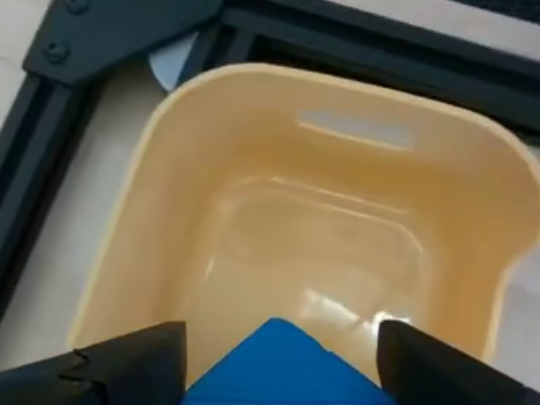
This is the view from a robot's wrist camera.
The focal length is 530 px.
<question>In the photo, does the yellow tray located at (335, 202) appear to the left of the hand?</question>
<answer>no</answer>
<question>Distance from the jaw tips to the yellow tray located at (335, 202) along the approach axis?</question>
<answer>88 millimetres</answer>
